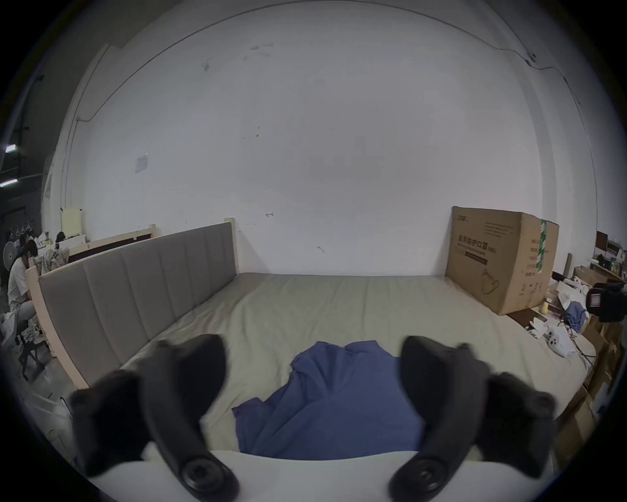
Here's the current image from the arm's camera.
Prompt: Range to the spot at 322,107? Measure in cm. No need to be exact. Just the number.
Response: 96

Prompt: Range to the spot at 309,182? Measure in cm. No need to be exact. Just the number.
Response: 110

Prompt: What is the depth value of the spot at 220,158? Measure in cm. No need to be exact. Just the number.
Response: 109

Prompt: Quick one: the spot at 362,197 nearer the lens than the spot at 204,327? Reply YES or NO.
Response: NO

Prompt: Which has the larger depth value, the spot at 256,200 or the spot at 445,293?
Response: spot at 256,200

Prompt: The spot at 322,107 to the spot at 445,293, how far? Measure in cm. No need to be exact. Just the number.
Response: 135

